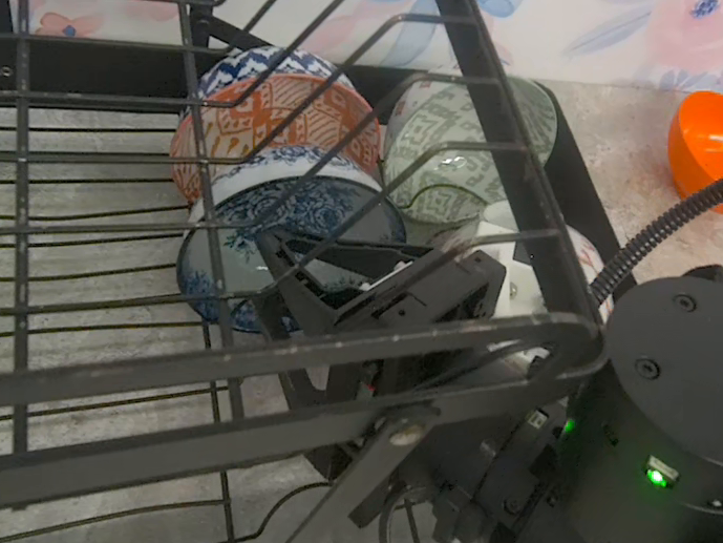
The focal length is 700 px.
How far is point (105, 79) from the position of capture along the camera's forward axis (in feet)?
1.36

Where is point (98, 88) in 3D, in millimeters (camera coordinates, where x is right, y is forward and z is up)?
(-149, 419, 99)

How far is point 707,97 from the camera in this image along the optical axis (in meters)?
0.57

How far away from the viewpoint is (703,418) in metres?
0.16

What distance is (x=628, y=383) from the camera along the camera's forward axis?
166 mm

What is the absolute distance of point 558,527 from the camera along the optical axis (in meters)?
0.21

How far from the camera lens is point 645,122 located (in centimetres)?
62.9

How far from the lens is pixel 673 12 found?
1.967 ft

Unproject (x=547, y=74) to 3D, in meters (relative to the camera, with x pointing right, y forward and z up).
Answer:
(0.175, 0.633, 0.171)

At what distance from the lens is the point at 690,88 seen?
0.69 m

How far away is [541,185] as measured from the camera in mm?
188

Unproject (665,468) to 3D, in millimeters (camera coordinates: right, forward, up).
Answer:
(72, 161, -43)
